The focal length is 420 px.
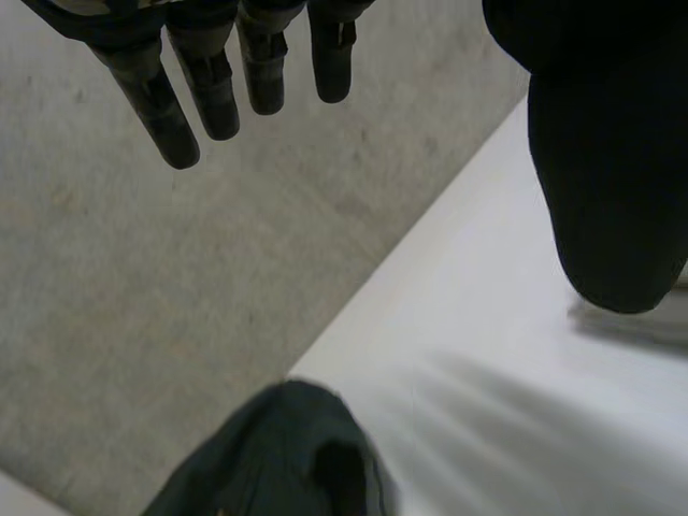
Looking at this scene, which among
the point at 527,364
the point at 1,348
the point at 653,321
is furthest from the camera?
the point at 1,348

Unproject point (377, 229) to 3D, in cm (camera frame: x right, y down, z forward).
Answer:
(5.5, -5.4, 70.8)

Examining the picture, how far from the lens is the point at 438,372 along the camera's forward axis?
34.5 centimetres

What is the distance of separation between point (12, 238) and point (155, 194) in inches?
7.47

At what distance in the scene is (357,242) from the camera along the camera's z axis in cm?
69.7

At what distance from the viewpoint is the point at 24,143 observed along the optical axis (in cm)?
56.2

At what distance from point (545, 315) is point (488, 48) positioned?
2.117 feet

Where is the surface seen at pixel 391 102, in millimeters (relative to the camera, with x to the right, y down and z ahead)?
(79, -269, 711)

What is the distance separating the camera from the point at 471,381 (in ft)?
1.00

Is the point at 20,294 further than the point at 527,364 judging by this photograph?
Yes

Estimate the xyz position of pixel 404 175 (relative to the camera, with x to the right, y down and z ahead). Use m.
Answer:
(0.102, -0.147, 0.720)

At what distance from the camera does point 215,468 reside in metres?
0.36

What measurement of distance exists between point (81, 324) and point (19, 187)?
0.20 metres

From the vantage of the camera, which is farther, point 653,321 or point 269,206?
point 269,206

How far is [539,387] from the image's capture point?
253 mm

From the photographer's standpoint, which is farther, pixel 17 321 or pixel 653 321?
pixel 17 321

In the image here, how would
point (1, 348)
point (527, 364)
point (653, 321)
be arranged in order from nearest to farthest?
point (653, 321) → point (527, 364) → point (1, 348)

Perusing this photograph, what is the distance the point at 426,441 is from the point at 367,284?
401 millimetres

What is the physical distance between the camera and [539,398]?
9.75 inches

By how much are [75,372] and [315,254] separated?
0.38 meters

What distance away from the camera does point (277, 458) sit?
33.1 cm

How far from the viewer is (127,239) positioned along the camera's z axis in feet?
1.97

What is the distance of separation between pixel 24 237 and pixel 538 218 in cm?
63.8
